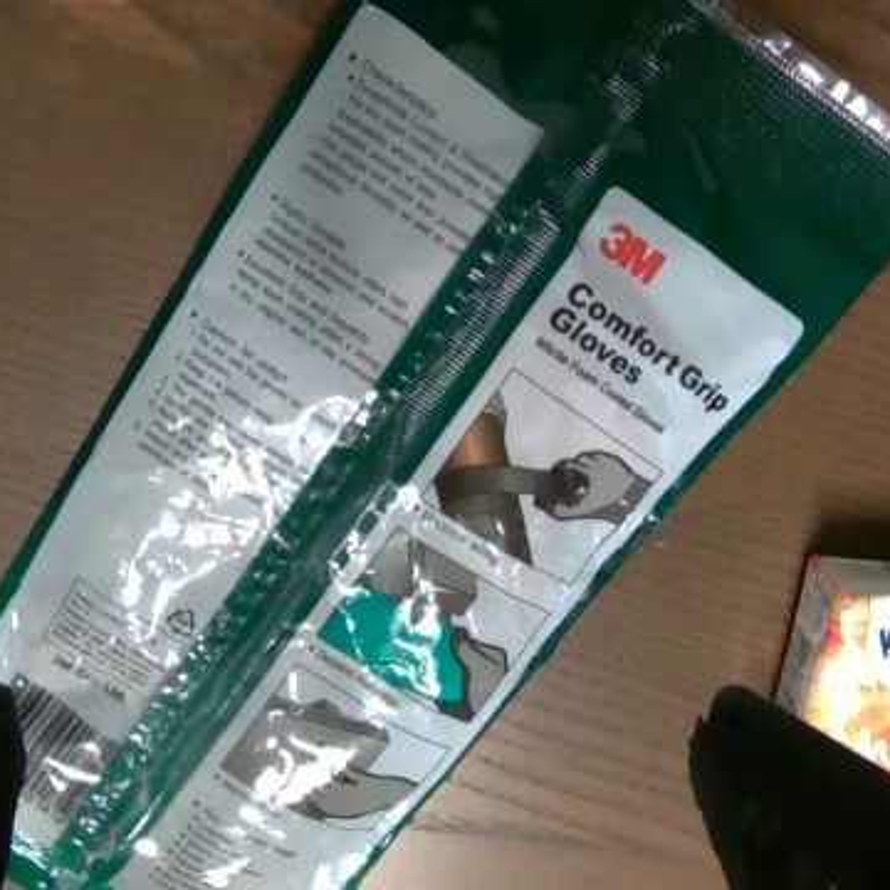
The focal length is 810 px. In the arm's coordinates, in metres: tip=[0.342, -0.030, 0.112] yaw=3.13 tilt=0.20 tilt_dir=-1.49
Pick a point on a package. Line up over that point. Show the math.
Package: at (574, 201)
Spot straight below the gripper: (357, 477)
Offset right in the picture ≈ 0.048 m
Offset up in the picture ≈ 0.066 m
Picture right, in the arm's axes = (cos(yaw), sin(yaw)) = (cos(3.13), sin(3.13)) = (-1.000, 0.012)
Picture up, in the arm's axes = (-sin(yaw), cos(yaw)) = (-0.012, -1.000)
Move = offset right × picture right + offset up × picture up = 0.048 × (-1.000, 0.012) + 0.066 × (-0.012, -1.000) = (-0.049, -0.065) m
Goal = tip + move = (0.342, -0.030) + (-0.049, -0.065) = (0.293, -0.095) m
Distance to move = √((-0.049)² + (-0.065)²) = 0.081 m
Lined up before the move (within 0.02 m)? 0.081 ≥ 0.02, so no
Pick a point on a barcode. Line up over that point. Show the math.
Barcode: at (67, 750)
Spot straight below the gripper: (357, 477)
Offset right in the picture ≈ -0.081 m
Offset up in the picture ≈ -0.083 m
Picture right, in the arm's axes = (cos(yaw), sin(yaw)) = (cos(3.13), sin(3.13)) = (-1.000, 0.012)
Picture up, in the arm's axes = (-sin(yaw), cos(yaw)) = (-0.012, -1.000)
Move = offset right × picture right + offset up × picture up = -0.081 × (-1.000, 0.012) + (-0.083) × (-0.012, -1.000) = (0.082, 0.082) m
Goal = tip + move = (0.342, -0.030) + (0.082, 0.082) = (0.424, 0.052) m
Distance to move = √(0.082² + 0.082²) = 0.116 m
Lined up before the move (within 0.02 m)? 0.116 ≥ 0.02, so no
